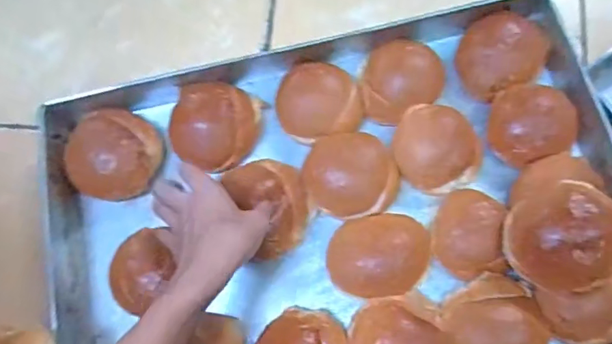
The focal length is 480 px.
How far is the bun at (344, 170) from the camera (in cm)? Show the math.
Endpoints: (301, 175), (399, 175)
Actual size ≈ 11.1 cm
Size in pixels = 399 − 301 = 98 px
Distance = focal length × actual size ÷ size in pixels = 480 × 11.1 ÷ 98 = 54.4 cm
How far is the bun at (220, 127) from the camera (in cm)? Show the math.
Endpoints: (168, 127), (261, 127)
Actual size ≈ 10.8 cm
Size in pixels = 261 − 168 = 93 px
Distance = focal length × actual size ÷ size in pixels = 480 × 10.8 ÷ 93 = 55.7 cm
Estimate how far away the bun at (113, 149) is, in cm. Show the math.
Endpoints: (62, 156), (164, 156)
Actual size ≈ 11.8 cm
Size in pixels = 164 − 62 = 102 px
Distance = focal length × actual size ÷ size in pixels = 480 × 11.8 ÷ 102 = 55.5 cm
